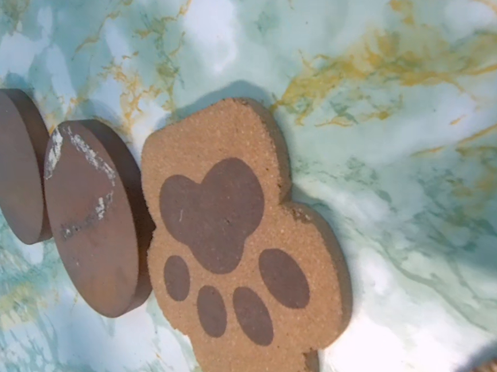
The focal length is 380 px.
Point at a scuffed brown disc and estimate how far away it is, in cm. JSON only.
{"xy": [103, 226], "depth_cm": 21.2}
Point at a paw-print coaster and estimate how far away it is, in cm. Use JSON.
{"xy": [244, 259], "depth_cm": 15.2}
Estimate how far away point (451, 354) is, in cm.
11.4
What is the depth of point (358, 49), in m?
0.115
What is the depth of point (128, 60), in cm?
18.8
